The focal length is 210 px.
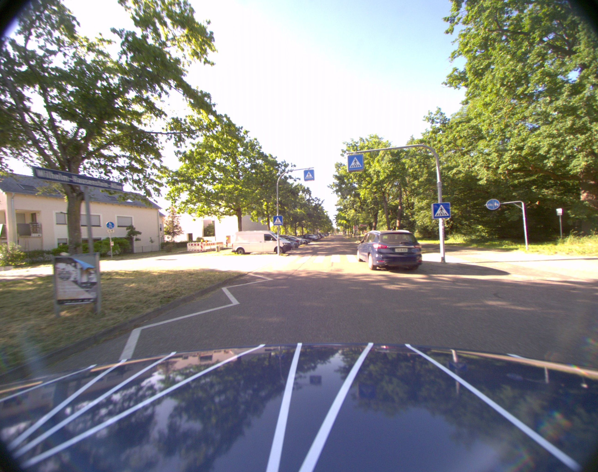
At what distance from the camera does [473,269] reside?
9.11 m

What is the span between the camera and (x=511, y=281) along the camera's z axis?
6901 millimetres

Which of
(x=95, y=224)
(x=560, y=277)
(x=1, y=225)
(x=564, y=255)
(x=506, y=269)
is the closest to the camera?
(x=560, y=277)

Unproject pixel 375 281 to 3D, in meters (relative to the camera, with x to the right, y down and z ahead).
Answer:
(2.56, 1.48, 7.20)

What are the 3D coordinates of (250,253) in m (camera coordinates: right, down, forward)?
(-4.63, 1.45, 19.68)

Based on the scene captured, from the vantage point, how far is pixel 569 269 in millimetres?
7864

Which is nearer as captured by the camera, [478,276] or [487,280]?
[487,280]

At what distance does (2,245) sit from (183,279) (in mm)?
28973

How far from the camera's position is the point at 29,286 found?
809 cm

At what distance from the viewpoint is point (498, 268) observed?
29.4ft

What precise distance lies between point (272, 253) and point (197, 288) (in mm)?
11158

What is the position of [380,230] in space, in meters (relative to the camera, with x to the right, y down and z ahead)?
(22.84, -2.24, 59.50)

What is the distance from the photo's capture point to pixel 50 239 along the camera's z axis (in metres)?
22.5

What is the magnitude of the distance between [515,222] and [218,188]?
25355mm

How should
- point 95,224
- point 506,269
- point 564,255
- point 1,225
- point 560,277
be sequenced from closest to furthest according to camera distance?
1. point 560,277
2. point 506,269
3. point 564,255
4. point 1,225
5. point 95,224

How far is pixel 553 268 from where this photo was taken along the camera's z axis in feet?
26.9

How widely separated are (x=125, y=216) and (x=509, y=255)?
40.3 meters

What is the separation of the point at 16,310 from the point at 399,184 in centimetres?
2151

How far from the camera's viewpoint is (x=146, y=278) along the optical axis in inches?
335

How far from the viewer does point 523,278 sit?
7.18m

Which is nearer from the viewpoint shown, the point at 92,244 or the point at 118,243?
the point at 92,244

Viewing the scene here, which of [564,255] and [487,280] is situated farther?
[564,255]

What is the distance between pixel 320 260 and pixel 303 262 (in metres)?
1.12
